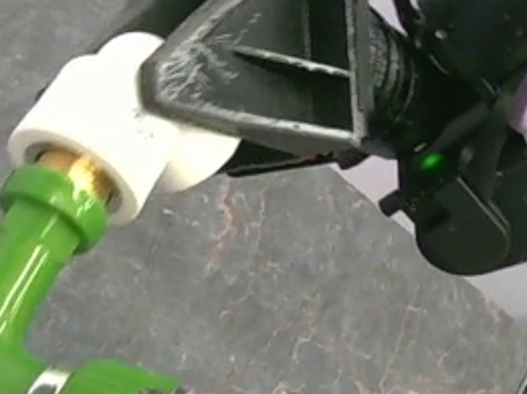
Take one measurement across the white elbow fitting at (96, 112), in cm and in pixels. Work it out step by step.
True span ≈ 4.1 cm
Edge pixels: (63, 69), (157, 190)
Span in the image = √((157 − 63)² + (190 − 69)²) = 153 px
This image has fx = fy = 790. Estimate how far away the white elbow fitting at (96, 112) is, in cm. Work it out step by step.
Depth = focal length × true span / span in the image = 790 × 4.1 / 153 = 21.2 cm
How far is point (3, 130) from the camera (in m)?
0.604
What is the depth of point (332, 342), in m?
0.639
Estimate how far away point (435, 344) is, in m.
0.710
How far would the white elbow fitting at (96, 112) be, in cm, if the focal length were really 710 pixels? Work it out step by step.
Depth = focal length × true span / span in the image = 710 × 4.1 / 153 = 19.0 cm
